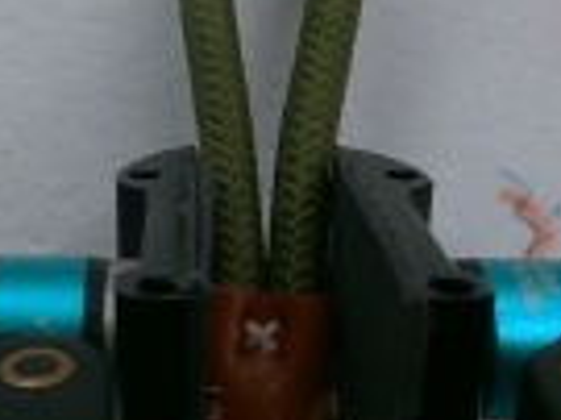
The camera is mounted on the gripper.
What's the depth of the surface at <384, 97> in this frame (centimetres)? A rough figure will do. 13
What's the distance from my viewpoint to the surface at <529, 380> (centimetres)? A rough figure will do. 7
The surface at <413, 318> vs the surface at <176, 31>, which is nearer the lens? surface at <413, 318>
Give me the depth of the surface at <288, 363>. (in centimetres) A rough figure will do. 9
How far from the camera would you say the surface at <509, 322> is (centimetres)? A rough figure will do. 8
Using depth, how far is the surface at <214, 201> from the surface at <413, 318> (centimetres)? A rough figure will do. 3
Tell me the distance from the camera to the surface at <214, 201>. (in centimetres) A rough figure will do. 10
